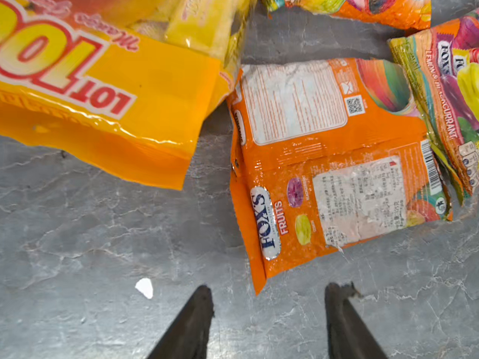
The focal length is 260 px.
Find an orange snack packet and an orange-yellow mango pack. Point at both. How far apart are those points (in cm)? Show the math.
Orange snack packet: at (336, 179), depth ≈ 16.7 cm
Orange-yellow mango pack: at (69, 42), depth ≈ 10.7 cm
Offset across the image ≈ 14.1 cm
Depth offset = 16.7 − 10.7 = 6.0 cm
Total distance = √(offset across the image² + depth offset²) = √(14.1² + 6.0²) = 15.3 cm
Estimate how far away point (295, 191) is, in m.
0.166
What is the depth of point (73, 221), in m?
0.151
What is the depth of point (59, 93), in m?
0.100
